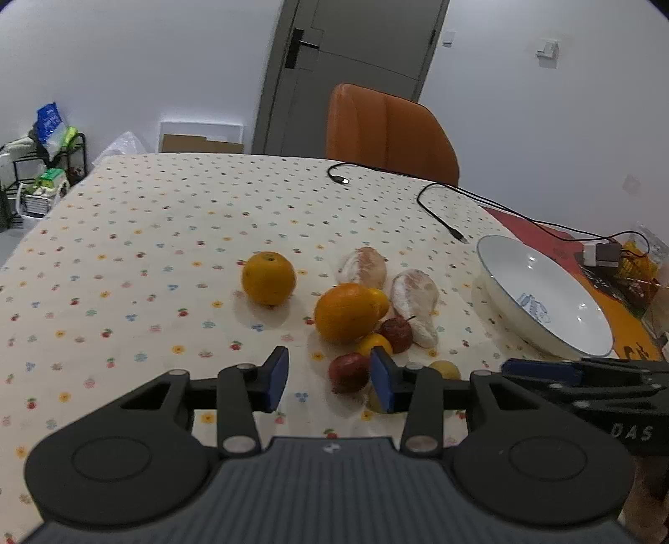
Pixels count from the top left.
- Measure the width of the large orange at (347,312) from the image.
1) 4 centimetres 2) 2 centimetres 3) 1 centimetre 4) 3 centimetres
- 1)
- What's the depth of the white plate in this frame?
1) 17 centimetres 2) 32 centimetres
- 2)
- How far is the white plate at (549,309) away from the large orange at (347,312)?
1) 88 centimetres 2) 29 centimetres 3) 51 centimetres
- 2)
